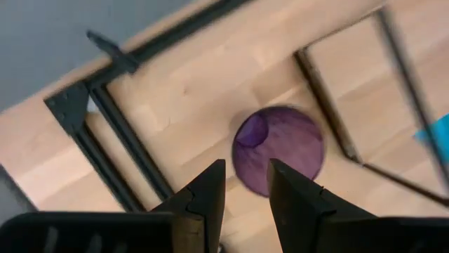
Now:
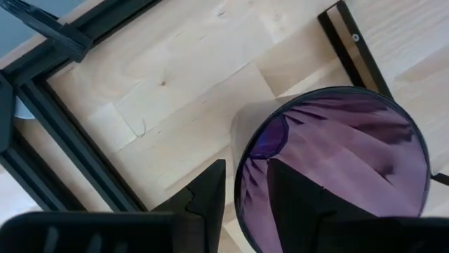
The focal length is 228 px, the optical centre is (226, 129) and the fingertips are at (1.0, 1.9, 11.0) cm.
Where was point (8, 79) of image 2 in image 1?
[85, 85]
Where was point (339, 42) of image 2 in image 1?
[306, 71]
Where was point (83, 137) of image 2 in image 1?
[128, 126]
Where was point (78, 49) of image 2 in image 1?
[132, 66]
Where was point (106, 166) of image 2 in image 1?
[142, 147]
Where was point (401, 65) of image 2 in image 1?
[342, 90]
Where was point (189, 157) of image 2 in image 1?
[199, 144]
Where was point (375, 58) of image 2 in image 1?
[326, 85]
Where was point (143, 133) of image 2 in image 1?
[168, 125]
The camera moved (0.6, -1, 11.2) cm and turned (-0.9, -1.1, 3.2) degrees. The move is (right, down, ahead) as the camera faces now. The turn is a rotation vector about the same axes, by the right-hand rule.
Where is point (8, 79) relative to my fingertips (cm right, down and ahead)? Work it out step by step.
In image 1: (85, 85)
Lens distortion: small
Corrected for the turn = (85, 85) rotated by (0.9, 1.1, -3.2) degrees = (88, 90)
Disparity in x = 88 - 8 = 80 px
Pixels from centre = 88 - 226 = -138 px
Depth = (focal length * move right - pixels from centre * move ahead) / disparity = (228 * 0.6 - (-138) * 11.2) / 80 = (136.8 - (-1545.6)) / 80 = 1682.4 / 80 = 21.0 cm
Right of the camera: about -20.4 cm
Down from the camera: about -4.6 cm
Offset = (right, down, depth) - fingertips = (-20.4, -4.6, 21.0) - (1.0, 1.9, 11.0) = (-21.4, -6.5, 10.0) cm
Between the fingers? no
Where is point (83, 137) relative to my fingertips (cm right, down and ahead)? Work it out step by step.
In image 1: (128, 126)
Lens distortion: small
Corrected for the turn = (128, 126) rotated by (0.9, 1.1, -3.2) degrees = (133, 128)
Disparity in x = 133 - 83 = 50 px
Pixels from centre = 133 - 226 = -93 px
Depth = (focal length * move right - pixels from centre * move ahead) / disparity = (228 * 0.6 - (-93) * 11.2) / 50 = (136.8 - (-1041.6)) / 50 = 1178.4 / 50 = 23.6 cm
Right of the camera: about -15.0 cm
Down from the camera: about 0.9 cm
Offset = (right, down, depth) - fingertips = (-15.0, 0.9, 23.6) - (1.0, 1.9, 11.0) = (-16.0, -1.0, 12.6) cm
Between the fingers? no
